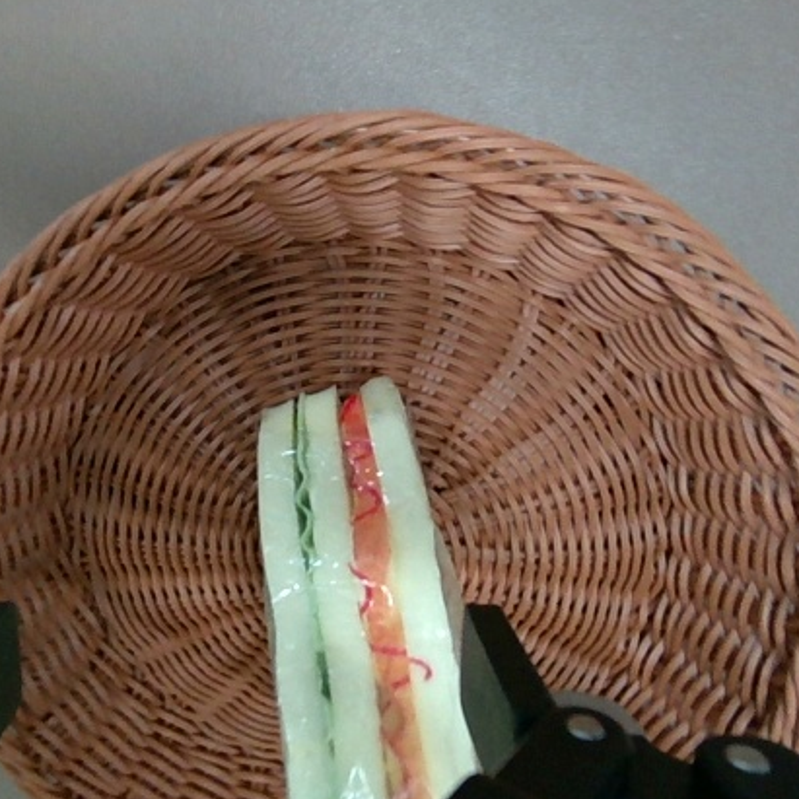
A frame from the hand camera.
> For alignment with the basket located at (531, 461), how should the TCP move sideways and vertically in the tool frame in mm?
91 right; 6 up
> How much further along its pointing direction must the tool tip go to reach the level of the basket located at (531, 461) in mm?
96
